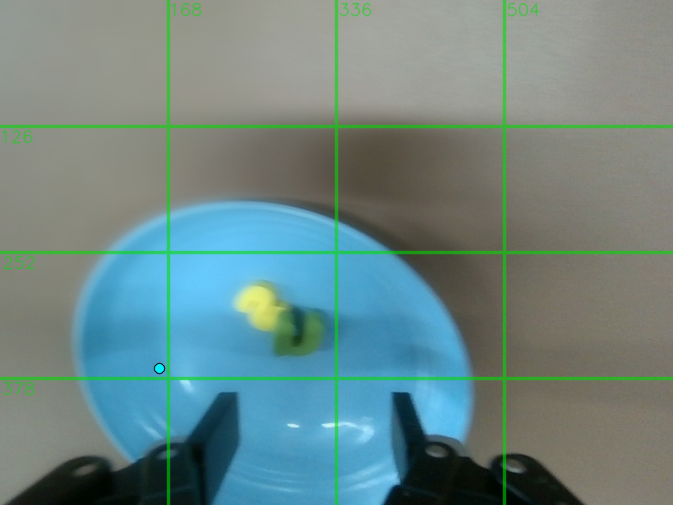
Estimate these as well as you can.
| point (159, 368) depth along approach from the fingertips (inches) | 2.3 |
